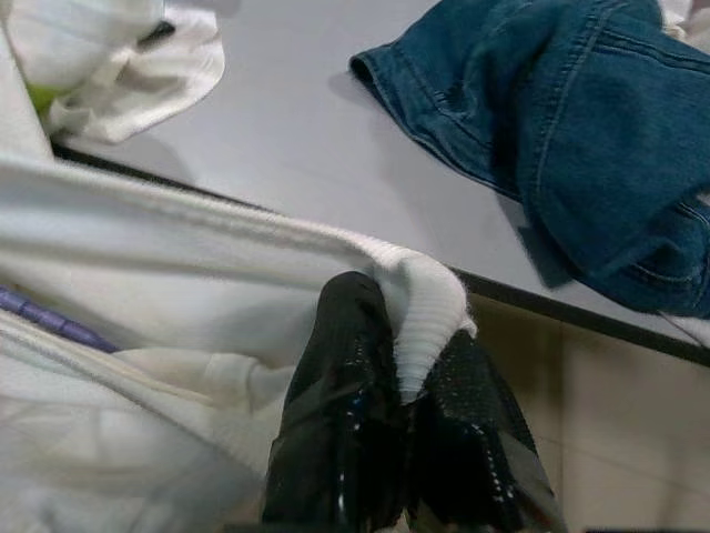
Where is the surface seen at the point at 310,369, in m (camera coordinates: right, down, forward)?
(-0.006, 0.016, 0.064)

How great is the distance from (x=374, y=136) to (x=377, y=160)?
26 mm

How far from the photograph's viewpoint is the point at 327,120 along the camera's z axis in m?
0.31

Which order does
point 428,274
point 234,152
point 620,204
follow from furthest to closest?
point 234,152
point 620,204
point 428,274

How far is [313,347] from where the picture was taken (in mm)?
68

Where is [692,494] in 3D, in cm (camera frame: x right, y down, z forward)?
(69.4, 47.2, 87.9)

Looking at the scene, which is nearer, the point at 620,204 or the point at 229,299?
the point at 229,299

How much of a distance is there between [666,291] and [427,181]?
0.15 m

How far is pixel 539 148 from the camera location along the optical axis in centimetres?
25.2

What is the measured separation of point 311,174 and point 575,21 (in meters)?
0.18

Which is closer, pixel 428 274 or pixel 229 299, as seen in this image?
pixel 428 274

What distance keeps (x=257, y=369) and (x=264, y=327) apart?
0.42 inches

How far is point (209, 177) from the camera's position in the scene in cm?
26.4

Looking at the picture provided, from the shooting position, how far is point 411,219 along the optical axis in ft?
0.86

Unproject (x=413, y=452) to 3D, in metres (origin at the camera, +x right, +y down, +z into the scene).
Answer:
(0.009, 0.027, 0.062)

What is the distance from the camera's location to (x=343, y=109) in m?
0.32

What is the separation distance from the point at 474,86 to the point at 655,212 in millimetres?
147

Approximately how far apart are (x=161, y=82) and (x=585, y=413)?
3.321 ft

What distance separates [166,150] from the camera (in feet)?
0.90

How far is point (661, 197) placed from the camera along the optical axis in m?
0.21

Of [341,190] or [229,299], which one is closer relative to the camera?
[229,299]

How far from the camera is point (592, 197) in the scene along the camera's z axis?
228 mm

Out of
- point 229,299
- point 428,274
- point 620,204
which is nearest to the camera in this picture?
point 428,274
